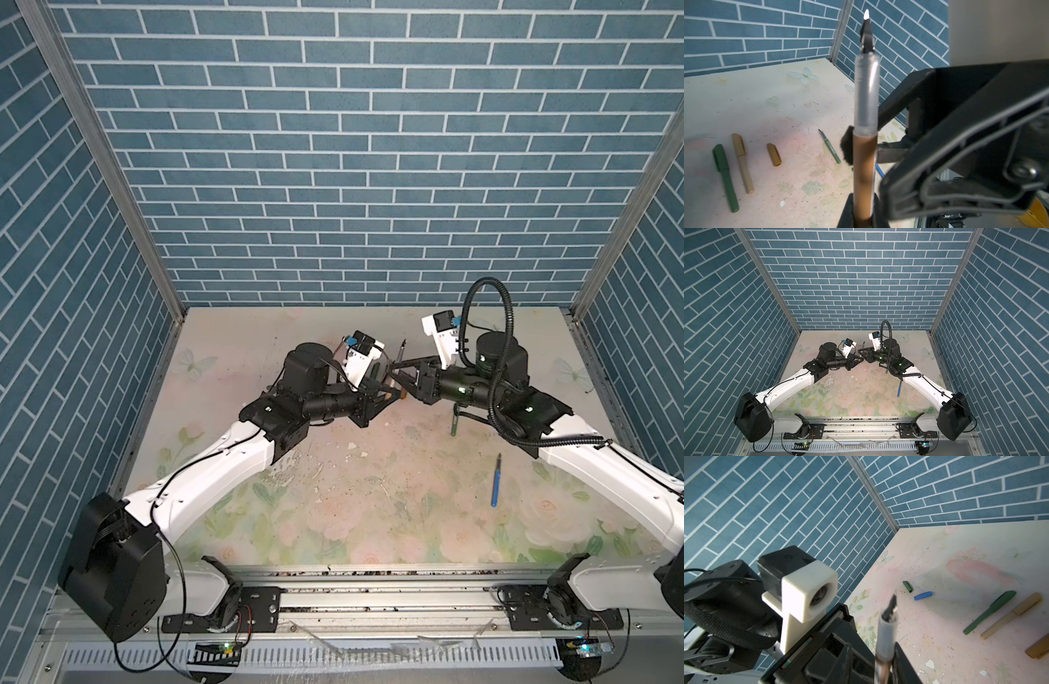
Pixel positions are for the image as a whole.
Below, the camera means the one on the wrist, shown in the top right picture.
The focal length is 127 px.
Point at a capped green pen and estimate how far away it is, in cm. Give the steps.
Position in the image: (725, 178)
Endpoints: (716, 145), (736, 211)
Apparent size = sqrt((736 - 716)**2 + (211 - 145)**2) = 69 px
Physical size ~ 14.1 cm
Distance from the camera = focal length * physical size / apparent size = 127 * 14.1 / 69 = 26.0 cm
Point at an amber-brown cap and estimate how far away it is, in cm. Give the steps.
Position in the image: (774, 155)
Endpoints: (769, 143), (778, 165)
Apparent size = sqrt((778 - 769)**2 + (165 - 143)**2) = 24 px
Physical size ~ 6.0 cm
Distance from the camera = focal length * physical size / apparent size = 127 * 6.0 / 24 = 31.8 cm
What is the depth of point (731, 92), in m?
0.362
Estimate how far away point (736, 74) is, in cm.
40.2
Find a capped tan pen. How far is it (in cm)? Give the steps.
Position in the image: (742, 161)
Endpoints: (735, 133), (750, 193)
Apparent size = sqrt((750 - 735)**2 + (193 - 133)**2) = 62 px
Physical size ~ 14.0 cm
Distance from the camera = focal length * physical size / apparent size = 127 * 14.0 / 62 = 28.7 cm
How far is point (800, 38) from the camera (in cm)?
52.5
